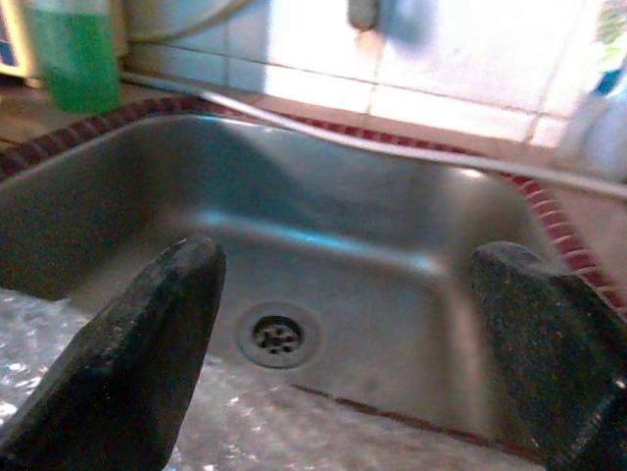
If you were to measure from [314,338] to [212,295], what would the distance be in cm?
31.9

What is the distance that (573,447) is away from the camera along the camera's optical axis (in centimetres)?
6.5

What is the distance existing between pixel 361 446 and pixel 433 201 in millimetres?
348

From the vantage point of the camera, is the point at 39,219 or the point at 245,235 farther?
the point at 245,235

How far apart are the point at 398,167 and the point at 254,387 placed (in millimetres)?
338

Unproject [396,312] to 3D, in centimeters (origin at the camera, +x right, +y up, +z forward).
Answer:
(9.1, -8.8, 43.0)

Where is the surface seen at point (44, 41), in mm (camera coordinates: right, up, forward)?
(-227, 161, 340)

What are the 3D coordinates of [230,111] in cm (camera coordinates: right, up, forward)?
(-9.0, 13.3, 44.5)

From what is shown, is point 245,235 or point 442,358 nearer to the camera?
point 442,358

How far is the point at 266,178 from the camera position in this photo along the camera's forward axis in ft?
1.520

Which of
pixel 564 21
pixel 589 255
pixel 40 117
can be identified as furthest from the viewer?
pixel 564 21

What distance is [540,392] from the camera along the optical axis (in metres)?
0.073

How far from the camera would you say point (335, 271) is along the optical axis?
0.467m

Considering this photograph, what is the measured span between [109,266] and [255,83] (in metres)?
0.277

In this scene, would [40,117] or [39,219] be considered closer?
[39,219]

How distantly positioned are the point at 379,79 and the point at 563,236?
0.901ft

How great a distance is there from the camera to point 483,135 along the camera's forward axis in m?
0.473

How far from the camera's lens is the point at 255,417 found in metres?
0.116

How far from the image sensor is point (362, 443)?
0.115m

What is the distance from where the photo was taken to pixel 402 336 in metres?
0.407

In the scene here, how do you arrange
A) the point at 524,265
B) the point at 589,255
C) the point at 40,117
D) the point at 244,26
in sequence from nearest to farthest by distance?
the point at 524,265 < the point at 589,255 < the point at 40,117 < the point at 244,26

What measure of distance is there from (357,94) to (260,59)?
12.6cm

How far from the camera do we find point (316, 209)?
469mm
